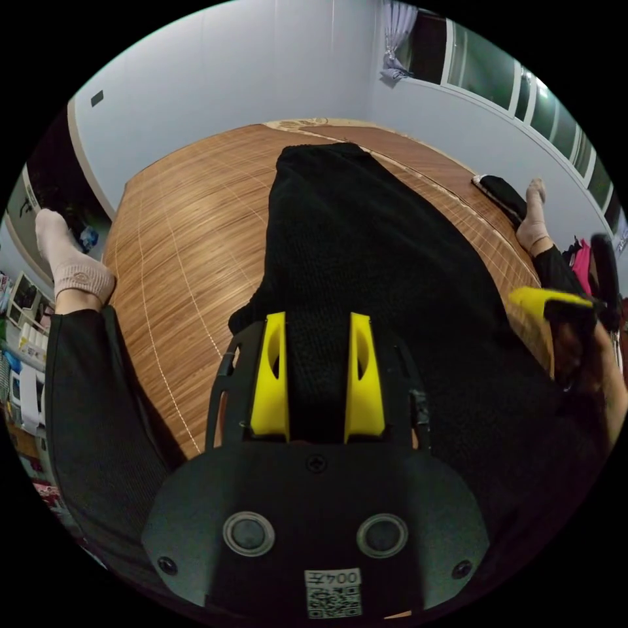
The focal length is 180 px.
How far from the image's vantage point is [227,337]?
0.202 m

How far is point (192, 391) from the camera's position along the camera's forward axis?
0.173 meters

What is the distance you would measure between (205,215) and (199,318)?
245 mm

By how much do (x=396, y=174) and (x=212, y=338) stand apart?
0.619 metres

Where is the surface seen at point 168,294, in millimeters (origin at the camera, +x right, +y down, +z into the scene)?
(-221, -39, 223)

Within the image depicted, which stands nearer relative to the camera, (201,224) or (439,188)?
(201,224)

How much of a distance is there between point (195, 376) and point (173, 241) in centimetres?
26.7

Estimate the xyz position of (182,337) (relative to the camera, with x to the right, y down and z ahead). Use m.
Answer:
(-0.168, 0.022, 0.198)

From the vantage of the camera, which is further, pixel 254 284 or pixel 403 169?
pixel 403 169

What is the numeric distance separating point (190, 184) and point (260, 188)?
273 millimetres

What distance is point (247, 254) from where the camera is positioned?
257 millimetres

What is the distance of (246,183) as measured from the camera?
1.173 feet

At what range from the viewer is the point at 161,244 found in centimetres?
26.8

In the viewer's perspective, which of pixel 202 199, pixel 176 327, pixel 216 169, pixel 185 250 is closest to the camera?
pixel 176 327

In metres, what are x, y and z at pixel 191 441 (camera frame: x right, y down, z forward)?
(-0.137, 0.135, 0.149)

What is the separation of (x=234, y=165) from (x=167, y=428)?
26.68 inches

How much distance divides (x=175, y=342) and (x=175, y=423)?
10.0 centimetres

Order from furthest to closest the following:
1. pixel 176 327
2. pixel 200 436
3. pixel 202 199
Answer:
pixel 202 199, pixel 176 327, pixel 200 436

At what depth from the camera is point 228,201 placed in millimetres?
323

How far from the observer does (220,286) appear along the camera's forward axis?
0.231 m

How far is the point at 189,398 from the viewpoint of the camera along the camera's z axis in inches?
6.67

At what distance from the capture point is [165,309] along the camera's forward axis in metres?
0.213

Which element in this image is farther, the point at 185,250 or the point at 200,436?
the point at 185,250
